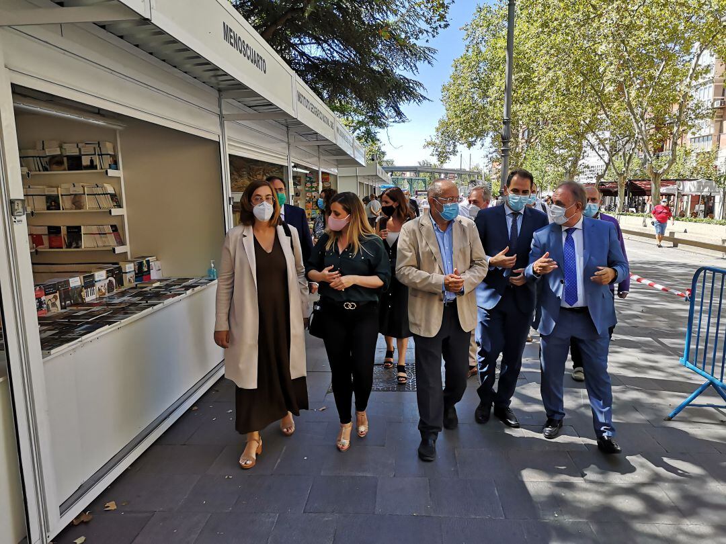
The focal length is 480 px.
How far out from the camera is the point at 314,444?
3613 millimetres

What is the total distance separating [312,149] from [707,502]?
946cm

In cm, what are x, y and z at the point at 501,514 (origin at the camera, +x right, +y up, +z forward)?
(80, -142, 277)

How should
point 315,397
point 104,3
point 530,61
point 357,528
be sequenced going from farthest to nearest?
1. point 530,61
2. point 315,397
3. point 357,528
4. point 104,3

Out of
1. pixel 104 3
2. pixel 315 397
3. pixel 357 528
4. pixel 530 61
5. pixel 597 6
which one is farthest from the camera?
pixel 530 61

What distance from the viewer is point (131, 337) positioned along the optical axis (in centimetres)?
345

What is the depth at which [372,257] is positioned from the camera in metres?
3.39

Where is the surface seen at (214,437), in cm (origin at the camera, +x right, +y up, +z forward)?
(-117, -130, 374)

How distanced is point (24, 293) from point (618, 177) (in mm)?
28118

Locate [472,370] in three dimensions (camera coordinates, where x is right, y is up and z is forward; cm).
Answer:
(116, -104, 502)

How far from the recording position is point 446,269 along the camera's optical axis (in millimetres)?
3363

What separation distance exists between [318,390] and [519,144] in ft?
107

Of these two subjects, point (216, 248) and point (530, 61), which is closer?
point (216, 248)

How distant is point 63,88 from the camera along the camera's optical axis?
2.89 m

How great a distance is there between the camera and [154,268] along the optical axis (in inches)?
208

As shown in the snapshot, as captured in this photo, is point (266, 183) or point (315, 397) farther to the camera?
point (315, 397)

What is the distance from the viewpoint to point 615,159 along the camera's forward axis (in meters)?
49.7

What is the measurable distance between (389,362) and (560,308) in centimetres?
230

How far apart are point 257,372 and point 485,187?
4.21 meters

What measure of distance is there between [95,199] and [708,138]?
5728 cm

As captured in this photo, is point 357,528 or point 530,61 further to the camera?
point 530,61

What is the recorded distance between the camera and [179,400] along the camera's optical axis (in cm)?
408

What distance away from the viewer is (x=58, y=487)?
2.67m
